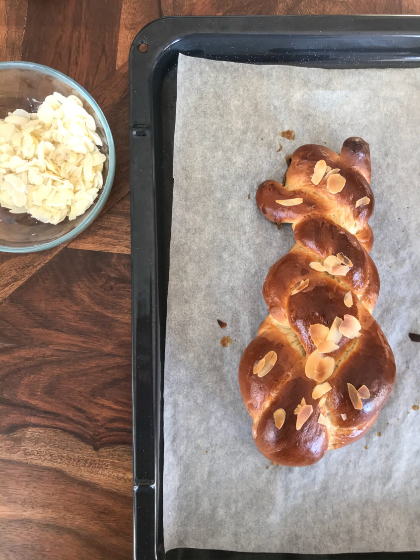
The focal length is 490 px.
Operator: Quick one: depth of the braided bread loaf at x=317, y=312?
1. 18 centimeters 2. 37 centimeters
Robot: 2
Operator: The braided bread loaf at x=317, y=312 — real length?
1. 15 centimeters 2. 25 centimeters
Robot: 2
